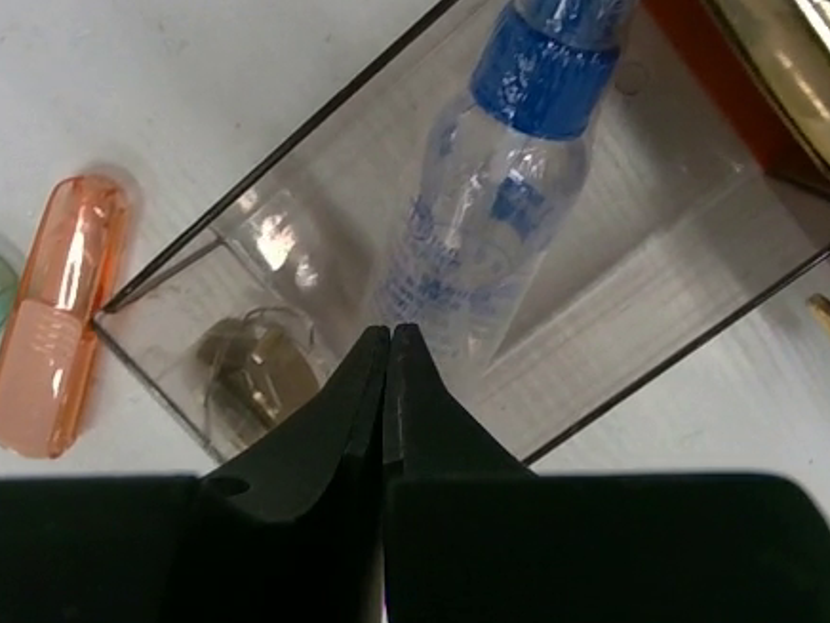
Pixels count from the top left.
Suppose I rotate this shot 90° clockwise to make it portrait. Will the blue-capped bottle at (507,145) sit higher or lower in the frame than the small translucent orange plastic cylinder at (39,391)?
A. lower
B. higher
A. lower
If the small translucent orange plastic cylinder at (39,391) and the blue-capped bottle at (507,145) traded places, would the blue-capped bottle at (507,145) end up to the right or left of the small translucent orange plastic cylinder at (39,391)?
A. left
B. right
A. left
